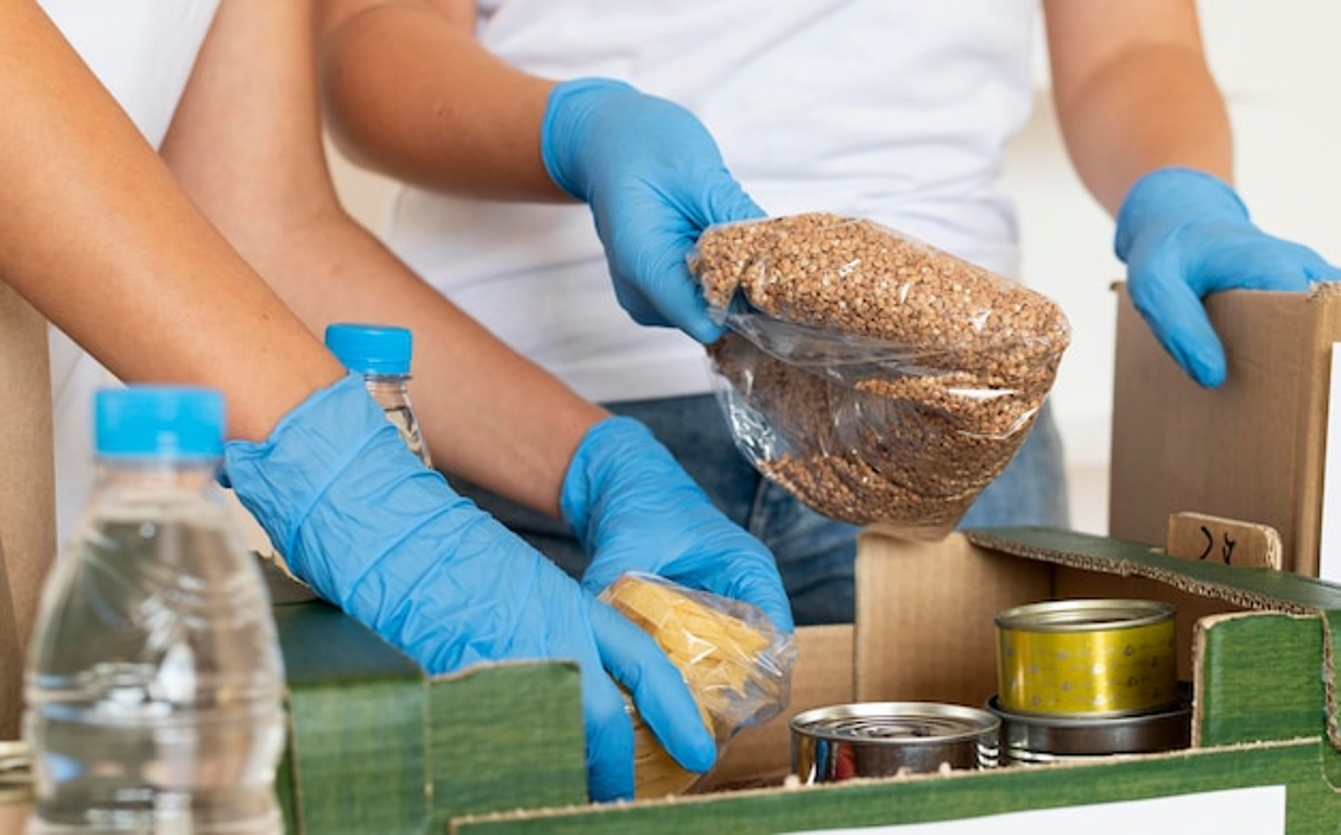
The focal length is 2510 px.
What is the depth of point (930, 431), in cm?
116.5
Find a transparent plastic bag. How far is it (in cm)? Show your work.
Location: (875, 365)
Opposite edges: (690, 266), (1020, 442)
Apparent size = sqrt((1020 - 690)**2 + (442 - 266)**2) = 374 px
True size ~ 17.3 cm
Distance from the camera = focal length * true size / apparent size = 2510 * 17.3 / 374 = 116.1 cm
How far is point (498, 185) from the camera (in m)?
1.50
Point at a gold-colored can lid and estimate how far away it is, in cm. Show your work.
Location: (1085, 615)
Opposite edges: (997, 619), (1172, 611)
Apparent size = sqrt((1172 - 997)**2 + (619 - 611)**2) = 175 px
True size ~ 7.8 cm
Distance from the camera = focal length * true size / apparent size = 2510 * 7.8 / 175 = 111.9 cm
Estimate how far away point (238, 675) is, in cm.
85.1
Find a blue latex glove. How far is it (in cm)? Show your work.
Location: (448, 577)
Opposite edges: (230, 444), (710, 765)
Apparent size = sqrt((710 - 230)**2 + (765 - 444)**2) = 577 px
True size ~ 24.8 cm
Distance from the camera = focal length * true size / apparent size = 2510 * 24.8 / 577 = 107.9 cm
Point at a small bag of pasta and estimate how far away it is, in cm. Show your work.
Location: (705, 664)
Opposite edges: (699, 591), (701, 778)
Apparent size = sqrt((701 - 699)**2 + (778 - 591)**2) = 187 px
True size ~ 8.4 cm
Distance from the camera = focal length * true size / apparent size = 2510 * 8.4 / 187 = 112.7 cm
